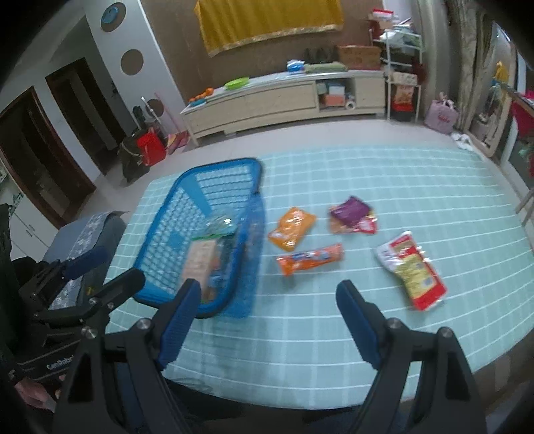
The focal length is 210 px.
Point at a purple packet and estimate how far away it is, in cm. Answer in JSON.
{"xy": [350, 210], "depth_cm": 35.2}
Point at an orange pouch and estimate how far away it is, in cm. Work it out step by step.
Position in the image: (292, 229)
Edges: (277, 246), (305, 211)
Size in the image = sqrt((305 - 277)^2 + (246 - 211)^2) = 45 px
Actual size ≈ 8.6 cm
Distance from the camera = focal length * actual size / size in the image = 210 * 8.6 / 45 = 40.1 cm
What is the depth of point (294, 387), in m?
0.218
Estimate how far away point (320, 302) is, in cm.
28.6
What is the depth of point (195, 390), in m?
0.231
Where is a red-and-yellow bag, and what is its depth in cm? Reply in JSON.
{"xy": [412, 270], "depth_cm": 26.4}
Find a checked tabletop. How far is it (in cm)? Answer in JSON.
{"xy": [367, 174], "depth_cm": 41.7}
